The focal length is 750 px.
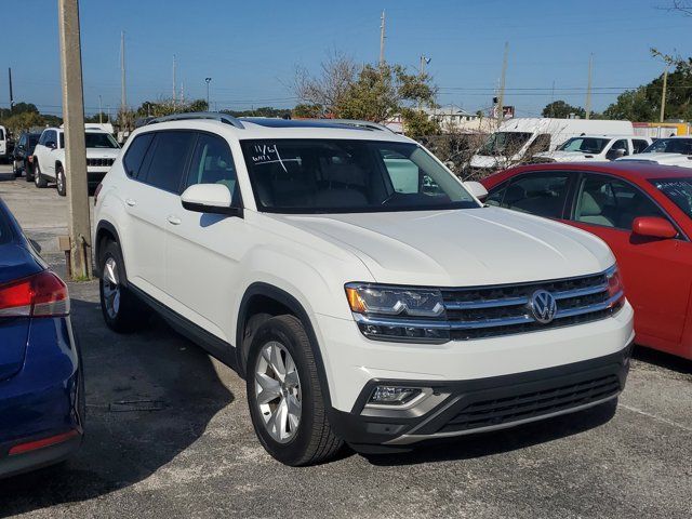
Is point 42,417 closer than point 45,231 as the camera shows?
Yes

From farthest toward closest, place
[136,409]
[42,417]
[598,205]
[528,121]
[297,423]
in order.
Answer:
[528,121] → [598,205] → [136,409] → [297,423] → [42,417]

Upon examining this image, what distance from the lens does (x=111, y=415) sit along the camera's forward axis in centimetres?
460

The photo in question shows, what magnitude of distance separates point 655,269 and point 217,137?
324 centimetres

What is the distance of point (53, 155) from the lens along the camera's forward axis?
71.2 feet

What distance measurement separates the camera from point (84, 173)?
832 cm

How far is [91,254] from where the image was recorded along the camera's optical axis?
28.1ft

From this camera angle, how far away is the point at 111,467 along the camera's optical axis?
152 inches

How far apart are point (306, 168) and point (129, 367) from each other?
2.09m

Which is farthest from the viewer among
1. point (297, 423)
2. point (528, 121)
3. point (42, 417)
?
point (528, 121)

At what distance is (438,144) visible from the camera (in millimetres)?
14234

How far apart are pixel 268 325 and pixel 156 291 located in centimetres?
192

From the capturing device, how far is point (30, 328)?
3111 mm

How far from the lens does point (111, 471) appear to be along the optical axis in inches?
151

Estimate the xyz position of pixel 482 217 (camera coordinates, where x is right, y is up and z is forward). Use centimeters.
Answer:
(83, 25, 455)

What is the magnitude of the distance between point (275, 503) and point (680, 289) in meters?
3.30

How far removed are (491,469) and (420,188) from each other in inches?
78.4

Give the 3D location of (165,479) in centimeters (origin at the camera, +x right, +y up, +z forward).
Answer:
(-91, -111, 376)

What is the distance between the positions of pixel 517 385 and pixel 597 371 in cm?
55

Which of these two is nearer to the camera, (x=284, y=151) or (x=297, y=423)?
(x=297, y=423)

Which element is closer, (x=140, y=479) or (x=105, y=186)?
(x=140, y=479)

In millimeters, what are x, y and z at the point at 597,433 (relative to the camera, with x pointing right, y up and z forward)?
(1490, -1028, 4426)

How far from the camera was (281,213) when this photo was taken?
4.33 meters
